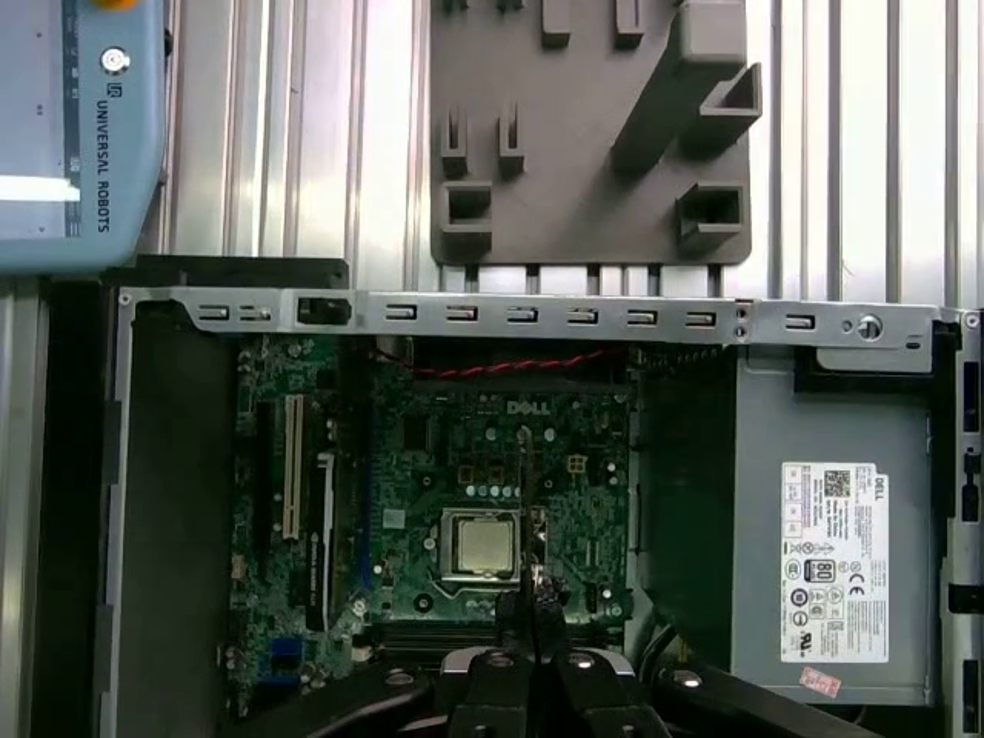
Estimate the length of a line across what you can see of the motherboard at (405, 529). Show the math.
Physical size ≈ 24.3 cm
Endpoints: (234, 525), (628, 536)
Size in pixels = √((628 - 234)² + (536 - 525)²) = 394 px
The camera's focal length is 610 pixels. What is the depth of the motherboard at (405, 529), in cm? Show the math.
Distance = focal length × physical size / size in pixels = 610 × 24.3 / 394 = 37.6 cm
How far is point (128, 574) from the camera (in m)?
0.230
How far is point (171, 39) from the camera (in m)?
0.388
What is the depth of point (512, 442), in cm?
37.7
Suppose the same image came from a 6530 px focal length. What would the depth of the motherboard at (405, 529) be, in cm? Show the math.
Distance = focal length × physical size / size in pixels = 6530 × 24.3 / 394 = 402.7 cm
